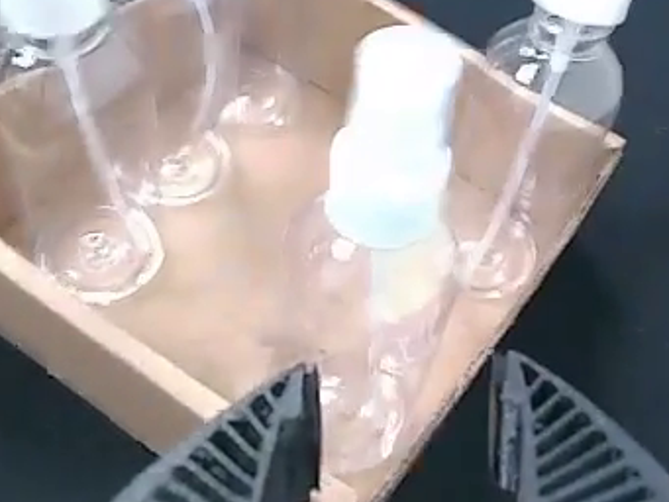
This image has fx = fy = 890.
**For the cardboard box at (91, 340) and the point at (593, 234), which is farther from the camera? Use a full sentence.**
Comparing the point at (593, 234) and the cardboard box at (91, 340), the more distant object is the point at (593, 234).

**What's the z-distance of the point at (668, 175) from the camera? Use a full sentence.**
The depth at the point at (668, 175) is 31.8 cm.

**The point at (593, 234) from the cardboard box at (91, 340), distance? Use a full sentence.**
The vector from the point at (593, 234) to the cardboard box at (91, 340) has a length of 17.2 cm.

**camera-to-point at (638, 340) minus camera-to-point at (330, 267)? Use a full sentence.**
From the camera, the point at (638, 340) is more distant than the point at (330, 267) by 9.5 cm.

